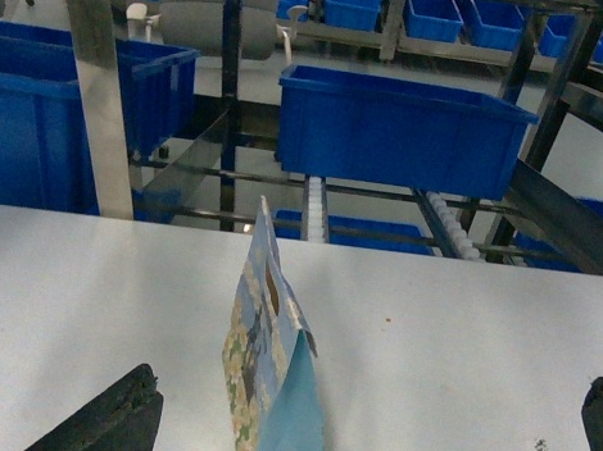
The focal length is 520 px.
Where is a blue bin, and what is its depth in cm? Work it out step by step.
Position in the image: (349, 124)
Opposite edges: (281, 116), (518, 149)
Apparent size = sqrt((518 - 281)**2 + (149 - 116)**2) = 239 px
Actual size ~ 43.9 cm
Distance from the camera = focal length * actual size / apparent size = 520 * 43.9 / 239 = 95.5 cm
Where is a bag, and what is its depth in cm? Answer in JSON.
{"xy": [270, 351], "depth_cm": 30.6}
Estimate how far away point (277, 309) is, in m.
0.297
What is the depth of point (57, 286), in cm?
47.0
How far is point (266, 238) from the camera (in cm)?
32.1
